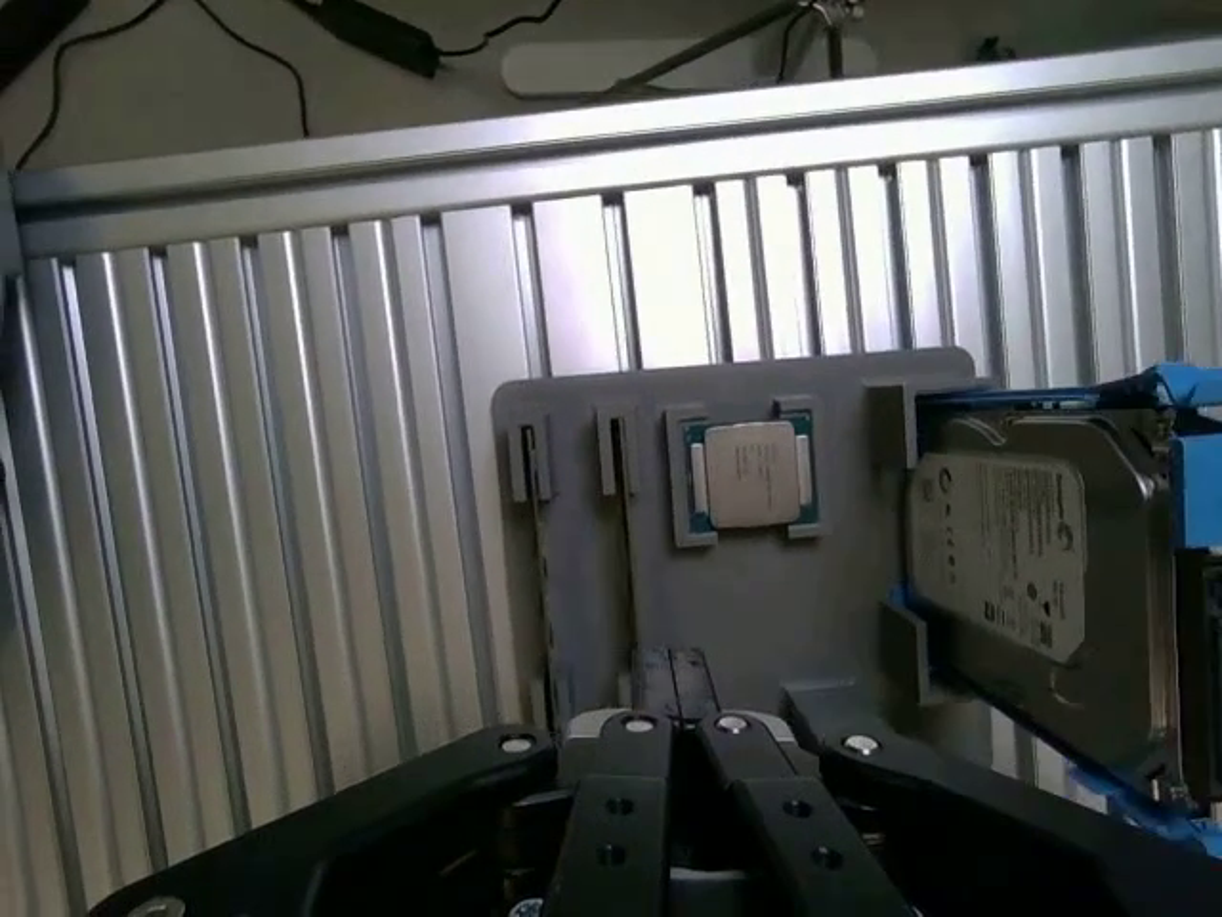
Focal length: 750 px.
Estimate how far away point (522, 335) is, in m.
0.328
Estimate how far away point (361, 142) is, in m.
0.323
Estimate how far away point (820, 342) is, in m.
0.329
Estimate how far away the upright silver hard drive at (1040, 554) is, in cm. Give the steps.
Real size ≈ 9.8 cm
Opposite edges: (1034, 411), (1049, 735)
Size in pixels = √((1049 - 1034)² + (735 - 411)²) = 324 px
Depth = focal length · real size / size in pixels = 750 · 9.8 / 324 = 22.7 cm
